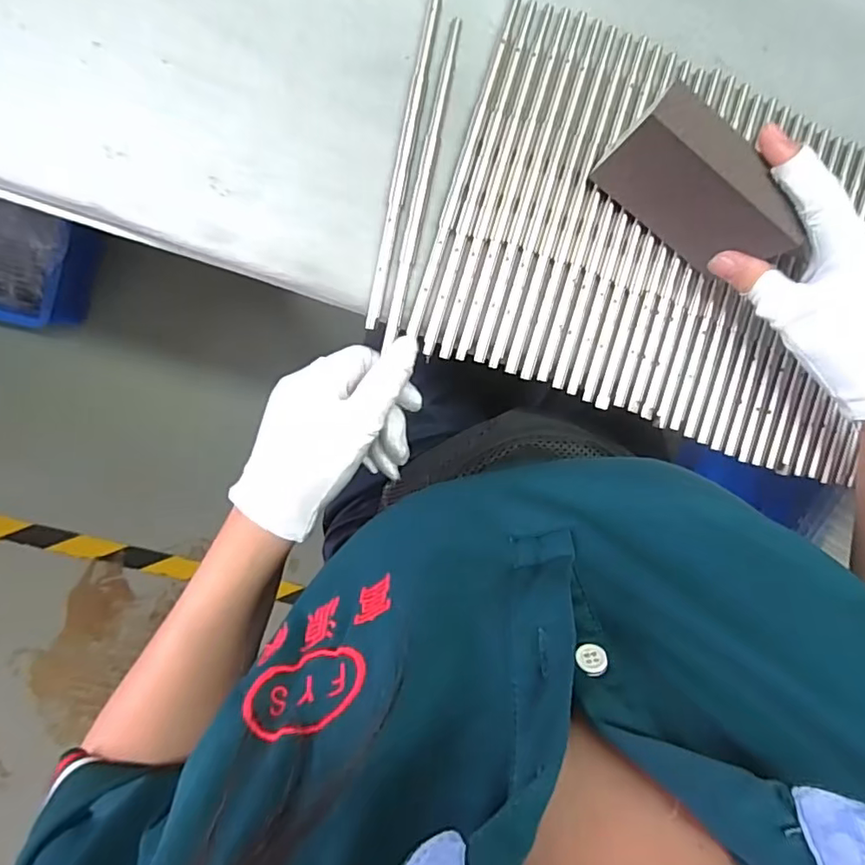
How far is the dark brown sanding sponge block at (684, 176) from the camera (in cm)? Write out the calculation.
Opposite edges: (645, 111), (802, 254)
True size ≈ 11.3 cm
Size in pixels = √((802 - 645)² + (254 - 111)²) = 212 px
Focal length ≈ 550 px
Depth = focal length × true size / size in pixels = 550 × 11.3 / 212 = 29.3 cm
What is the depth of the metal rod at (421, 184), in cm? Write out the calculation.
Opposite edges: (459, 19), (388, 346)
True size ≈ 19.2 cm
Size in pixels = √((459 - 388)² + (346 - 19)²) = 335 px
Depth = focal length × true size / size in pixels = 550 × 19.2 / 335 = 31.5 cm
